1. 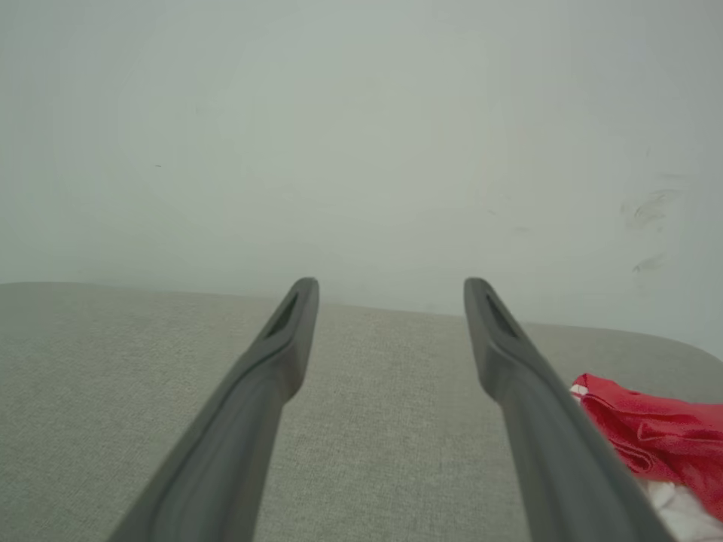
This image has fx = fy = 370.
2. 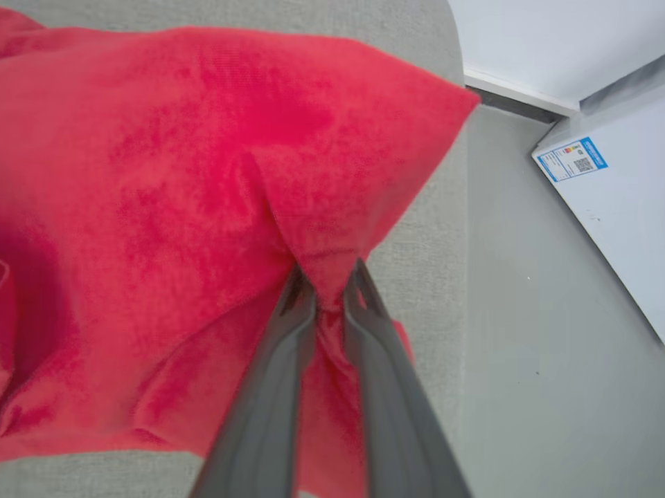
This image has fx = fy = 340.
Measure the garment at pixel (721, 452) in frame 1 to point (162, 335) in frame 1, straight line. 499mm.
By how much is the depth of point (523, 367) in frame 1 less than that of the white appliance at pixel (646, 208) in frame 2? 600mm.
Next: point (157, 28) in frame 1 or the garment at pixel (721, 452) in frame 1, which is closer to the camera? The garment at pixel (721, 452) in frame 1.
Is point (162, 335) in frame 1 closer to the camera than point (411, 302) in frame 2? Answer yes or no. No.
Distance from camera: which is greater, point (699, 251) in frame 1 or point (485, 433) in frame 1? Point (699, 251) in frame 1.
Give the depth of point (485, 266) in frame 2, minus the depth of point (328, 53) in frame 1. 168mm.
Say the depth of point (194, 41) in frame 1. 604mm.
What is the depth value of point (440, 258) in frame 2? 215mm.
